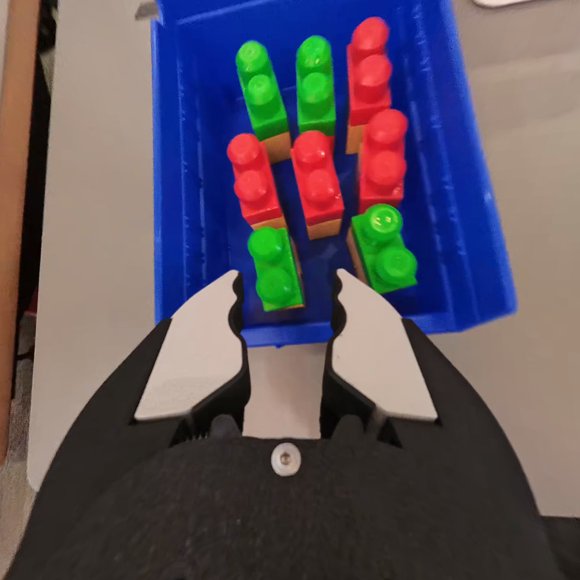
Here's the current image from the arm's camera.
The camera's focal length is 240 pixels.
**Question:** What distance separates the spot at pixel <207, 124> from the camera (centimetres)? Roughly is fine.
**Answer:** I'd say 25 centimeters.

**Question:** what depth is the spot at pixel <553, 393> at
Give it in centimetres. Roughly is fine.
**Answer:** The spot at pixel <553, 393> sits about 21 centimeters away.

**Question:** Give me the difference in range between the spot at pixel <124, 51> and the spot at pixel <409, 8>, the first being farther. Give it in centimetres. Roughly is fine.
**Answer:** I'd say 12 centimeters.

**Question:** At what distance from the camera does the spot at pixel <288, 39> appear (centimetres)? Roughly is fine.
**Answer:** Roughly 23 centimeters.

**Question:** How much distance separates the camera from the spot at pixel <127, 130> (centimetres)? Roughly is fine.
**Answer:** It's roughly 30 centimeters from the lens.

**Question:** How far into the scene is the spot at pixel <249, 289>, counting from the camera (centimetres)? Roughly is fine.
**Answer:** About 26 centimeters from the camera.

